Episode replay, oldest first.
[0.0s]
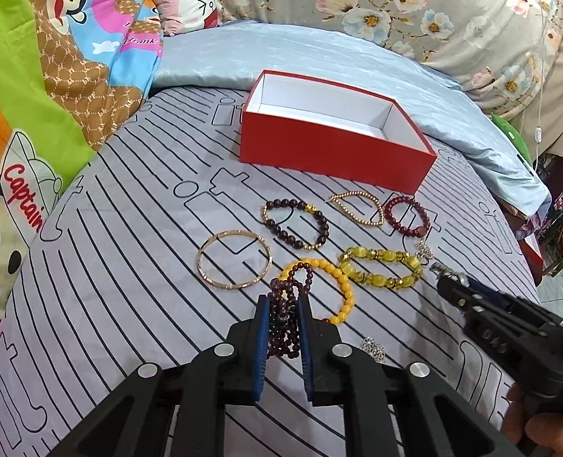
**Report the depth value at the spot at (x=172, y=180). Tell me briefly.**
Somewhere near 24.8 centimeters.

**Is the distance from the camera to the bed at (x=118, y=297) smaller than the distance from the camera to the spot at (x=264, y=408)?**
no

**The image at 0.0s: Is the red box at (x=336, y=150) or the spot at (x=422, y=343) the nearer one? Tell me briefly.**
The spot at (x=422, y=343).

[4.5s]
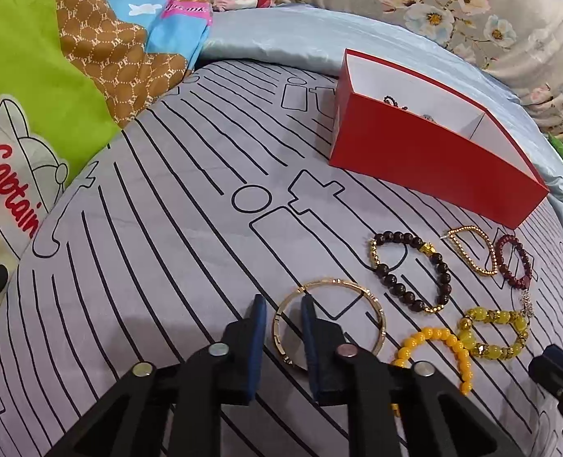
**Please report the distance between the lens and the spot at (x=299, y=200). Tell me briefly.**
Its depth is about 17.1 centimeters.

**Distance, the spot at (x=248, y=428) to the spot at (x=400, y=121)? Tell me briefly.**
Looks like 20.3 centimeters.

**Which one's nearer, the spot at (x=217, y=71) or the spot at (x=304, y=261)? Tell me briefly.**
The spot at (x=304, y=261) sits closer.

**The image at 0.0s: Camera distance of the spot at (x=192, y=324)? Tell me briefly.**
That's 16.5 centimeters.

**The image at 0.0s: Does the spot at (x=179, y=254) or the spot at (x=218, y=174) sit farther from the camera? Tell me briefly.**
The spot at (x=218, y=174) lies farther out.

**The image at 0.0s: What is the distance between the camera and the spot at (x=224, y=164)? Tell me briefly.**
It's about 27.7 centimeters away.

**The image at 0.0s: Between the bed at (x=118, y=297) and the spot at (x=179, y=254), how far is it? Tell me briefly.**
Roughly 6.5 centimeters.

